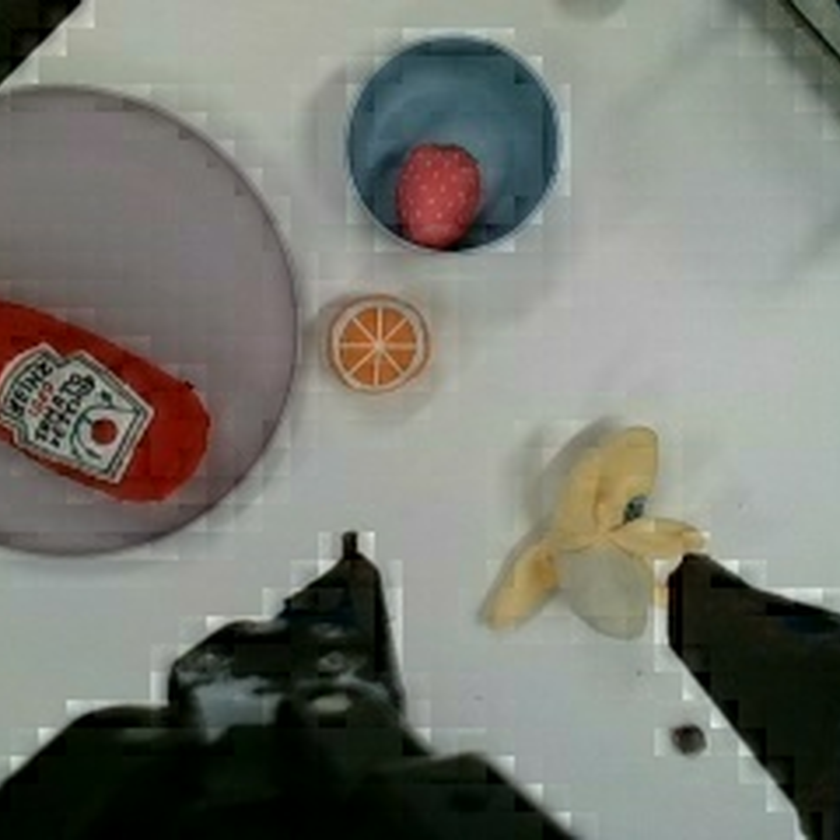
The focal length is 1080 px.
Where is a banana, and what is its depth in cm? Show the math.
Position in the image: (600, 533)
Edge pixels: (547, 512), (653, 587)
Span in pixels = √((653 - 547)² + (587 - 512)²) = 130 px
Physical span ≈ 6.7 cm
Depth = focal length · physical span / span in pixels = 1080 · 6.7 / 130 = 55.7 cm
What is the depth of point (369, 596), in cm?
14.5
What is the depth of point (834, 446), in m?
0.604
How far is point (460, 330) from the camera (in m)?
0.598
